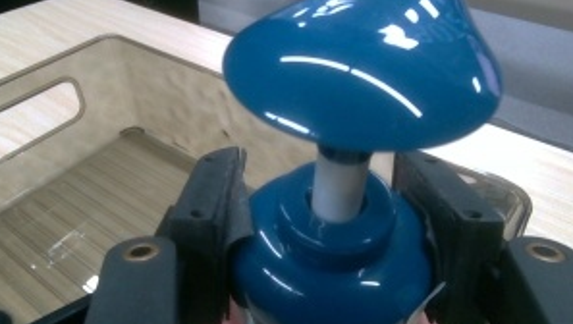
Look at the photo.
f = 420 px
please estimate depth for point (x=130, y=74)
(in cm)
28.4
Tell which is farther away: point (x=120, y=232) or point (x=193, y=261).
point (x=120, y=232)
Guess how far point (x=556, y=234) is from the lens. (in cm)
25.8
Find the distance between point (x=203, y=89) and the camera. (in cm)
25.4
